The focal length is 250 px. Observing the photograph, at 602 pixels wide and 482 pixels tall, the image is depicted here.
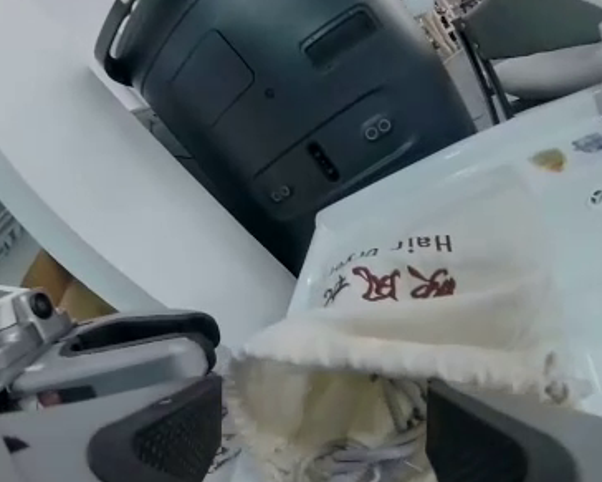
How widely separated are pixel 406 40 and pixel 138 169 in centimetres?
50.3

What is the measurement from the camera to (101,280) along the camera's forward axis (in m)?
0.364

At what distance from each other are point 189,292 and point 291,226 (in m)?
0.271

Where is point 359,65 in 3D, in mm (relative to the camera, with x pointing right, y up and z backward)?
(90, 288, -358)

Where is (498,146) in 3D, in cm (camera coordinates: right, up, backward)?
(23.2, 11.7, -23.8)

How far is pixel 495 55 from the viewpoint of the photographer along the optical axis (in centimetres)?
38.3

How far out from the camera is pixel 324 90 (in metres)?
0.390

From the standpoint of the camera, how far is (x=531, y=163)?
205mm

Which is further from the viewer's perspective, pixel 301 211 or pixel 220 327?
pixel 301 211

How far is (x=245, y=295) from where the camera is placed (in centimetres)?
48.5

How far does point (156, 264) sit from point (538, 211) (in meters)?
0.500

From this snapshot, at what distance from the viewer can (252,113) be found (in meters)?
0.439

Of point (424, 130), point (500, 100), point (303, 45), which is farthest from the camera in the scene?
point (500, 100)

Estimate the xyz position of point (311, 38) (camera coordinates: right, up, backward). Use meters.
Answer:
(0.011, 0.324, -0.345)

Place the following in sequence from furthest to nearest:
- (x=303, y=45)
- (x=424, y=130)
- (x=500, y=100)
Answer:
(x=500, y=100) → (x=424, y=130) → (x=303, y=45)

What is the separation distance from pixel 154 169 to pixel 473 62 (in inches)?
31.97

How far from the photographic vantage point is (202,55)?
0.385 m

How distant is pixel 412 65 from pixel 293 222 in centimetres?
39.0

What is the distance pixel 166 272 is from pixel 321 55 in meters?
0.430

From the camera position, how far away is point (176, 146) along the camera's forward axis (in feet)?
1.799

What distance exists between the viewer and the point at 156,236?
393 millimetres

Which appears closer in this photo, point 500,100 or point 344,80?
point 344,80
